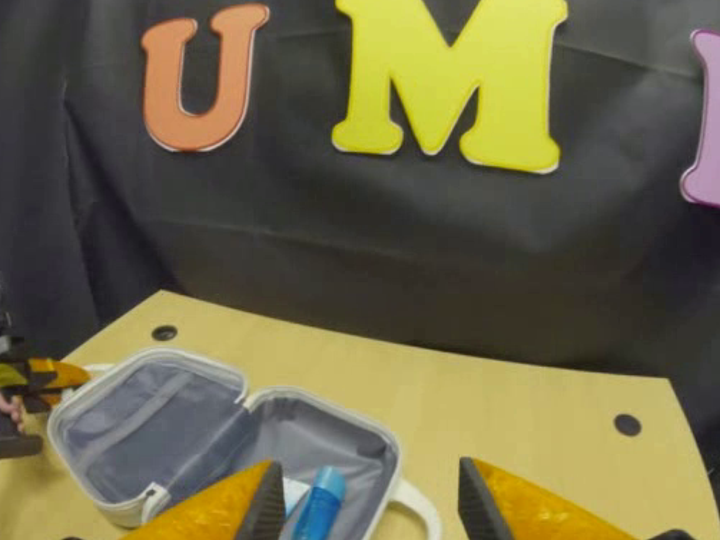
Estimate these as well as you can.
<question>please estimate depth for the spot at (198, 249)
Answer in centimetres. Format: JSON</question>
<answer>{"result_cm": 88.5}</answer>
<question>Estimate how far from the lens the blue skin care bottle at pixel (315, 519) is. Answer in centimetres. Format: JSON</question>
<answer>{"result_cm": 42.5}</answer>
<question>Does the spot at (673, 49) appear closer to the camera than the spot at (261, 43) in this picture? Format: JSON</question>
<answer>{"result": true}</answer>
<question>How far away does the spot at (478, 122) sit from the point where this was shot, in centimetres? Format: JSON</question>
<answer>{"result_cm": 68.3}</answer>
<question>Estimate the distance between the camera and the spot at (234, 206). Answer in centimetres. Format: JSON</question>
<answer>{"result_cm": 84.5}</answer>
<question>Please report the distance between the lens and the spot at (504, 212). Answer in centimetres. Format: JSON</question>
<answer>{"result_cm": 71.4}</answer>
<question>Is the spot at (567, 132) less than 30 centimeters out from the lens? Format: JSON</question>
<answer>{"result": false}</answer>
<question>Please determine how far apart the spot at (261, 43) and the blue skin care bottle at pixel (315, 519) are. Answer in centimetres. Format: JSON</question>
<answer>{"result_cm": 80.2}</answer>
